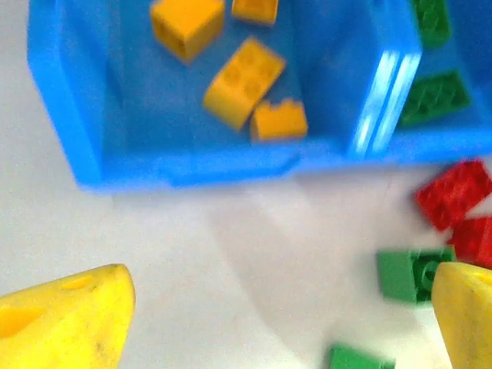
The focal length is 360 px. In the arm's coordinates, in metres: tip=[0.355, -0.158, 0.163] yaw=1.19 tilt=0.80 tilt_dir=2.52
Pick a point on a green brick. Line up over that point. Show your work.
Green brick: pixel (438, 95)
Spot straight below the gripper: (228, 273)
Offset right in the picture ≈ 0.149 m
Offset up in the picture ≈ 0.124 m
Picture right, in the arm's axes = (cos(yaw), sin(yaw)) = (cos(1.19), sin(1.19)) = (0.372, 0.928)
Picture up, in the arm's axes = (-sin(yaw), cos(yaw)) = (-0.928, 0.372)
Move = offset right × picture right + offset up × picture up = 0.149 × (0.372, 0.928) + 0.124 × (-0.928, 0.372) = (-0.060, 0.184) m
Goal = tip + move = (0.355, -0.158) + (-0.060, 0.184) = (0.295, 0.026) m
Length of the move = √((-0.060)² + 0.184²) = 0.194 m
Lined up before the move (within 0.02 m)? 0.194 ≥ 0.02, so no
